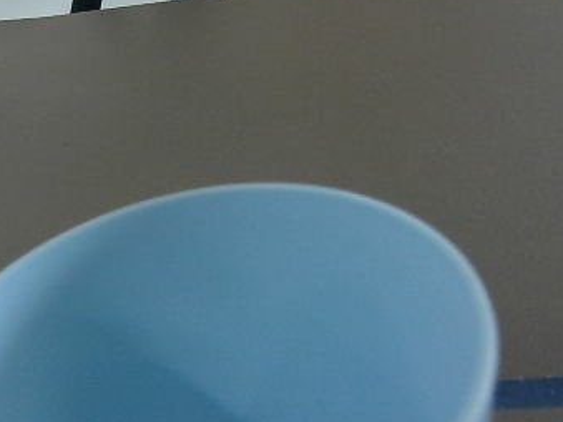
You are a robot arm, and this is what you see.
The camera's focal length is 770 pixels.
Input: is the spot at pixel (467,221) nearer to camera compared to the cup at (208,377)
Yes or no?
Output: No.
